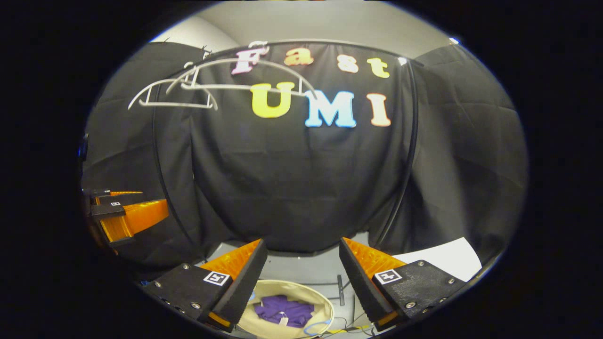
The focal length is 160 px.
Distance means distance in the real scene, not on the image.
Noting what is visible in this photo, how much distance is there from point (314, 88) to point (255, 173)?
824 millimetres

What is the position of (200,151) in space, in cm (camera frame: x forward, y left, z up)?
(91.3, 74.3, 18.0)

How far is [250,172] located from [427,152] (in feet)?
3.967

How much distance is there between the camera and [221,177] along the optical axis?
3.257 ft

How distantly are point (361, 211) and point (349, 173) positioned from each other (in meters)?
0.428

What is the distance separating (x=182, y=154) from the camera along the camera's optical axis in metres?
0.809

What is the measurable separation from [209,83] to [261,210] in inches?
48.42

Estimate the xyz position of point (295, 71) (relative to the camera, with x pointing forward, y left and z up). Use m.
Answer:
(0.917, 0.055, 0.890)

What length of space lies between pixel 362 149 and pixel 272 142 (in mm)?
628

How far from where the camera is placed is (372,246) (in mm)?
1142

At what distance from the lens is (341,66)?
0.884m

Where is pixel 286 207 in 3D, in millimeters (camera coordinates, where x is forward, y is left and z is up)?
(1058, 113, -280)

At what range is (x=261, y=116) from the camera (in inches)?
38.65

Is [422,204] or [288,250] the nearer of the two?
[422,204]

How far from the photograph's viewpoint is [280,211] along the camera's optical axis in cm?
106.2

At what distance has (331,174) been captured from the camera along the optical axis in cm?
103.8

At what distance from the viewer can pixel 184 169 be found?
0.841 metres

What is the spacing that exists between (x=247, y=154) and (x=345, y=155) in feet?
2.231

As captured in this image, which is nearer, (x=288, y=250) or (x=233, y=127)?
(x=233, y=127)

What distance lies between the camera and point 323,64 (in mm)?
885
